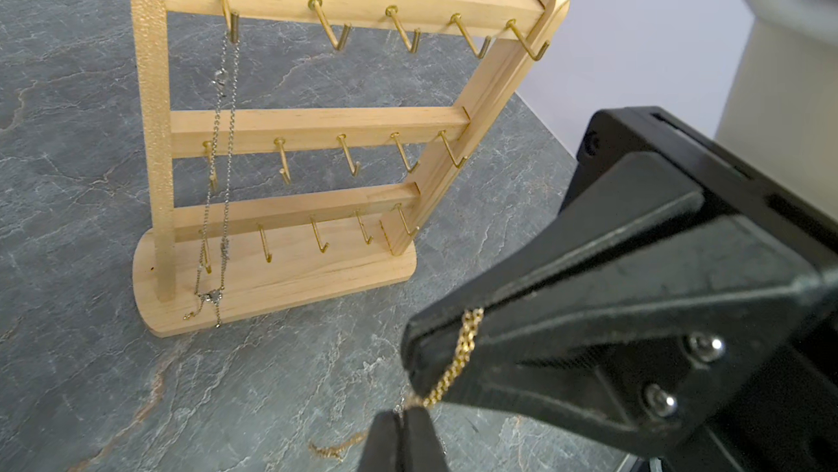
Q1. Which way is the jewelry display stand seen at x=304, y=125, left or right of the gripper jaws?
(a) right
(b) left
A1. b

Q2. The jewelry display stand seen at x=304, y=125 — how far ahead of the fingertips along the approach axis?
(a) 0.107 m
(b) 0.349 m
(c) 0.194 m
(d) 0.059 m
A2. c

